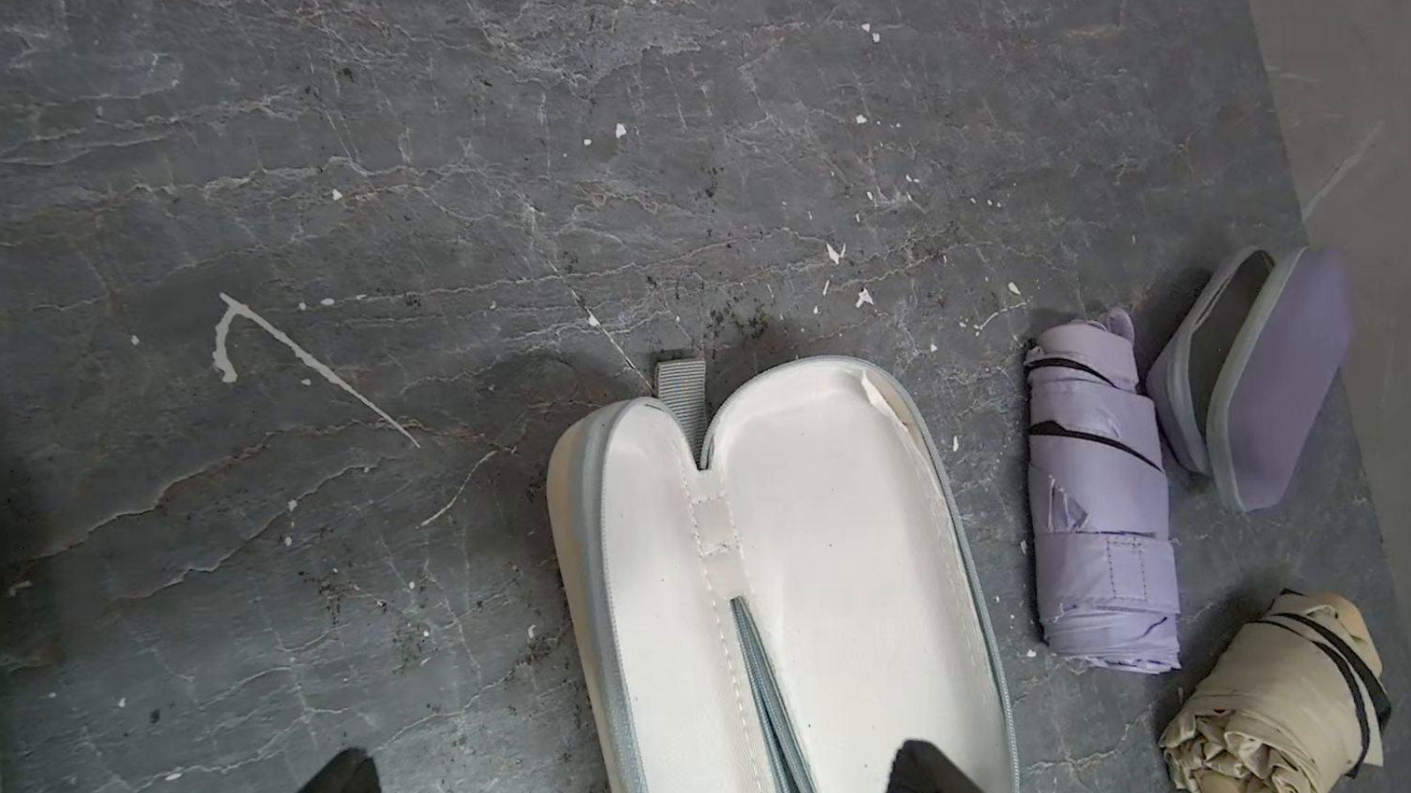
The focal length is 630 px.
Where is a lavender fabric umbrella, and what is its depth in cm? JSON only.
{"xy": [1106, 574], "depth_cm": 28.3}
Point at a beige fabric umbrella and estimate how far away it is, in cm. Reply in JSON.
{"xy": [1280, 722], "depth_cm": 30.7}
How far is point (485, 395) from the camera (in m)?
0.21
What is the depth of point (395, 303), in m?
0.21
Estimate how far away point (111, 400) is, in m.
0.17
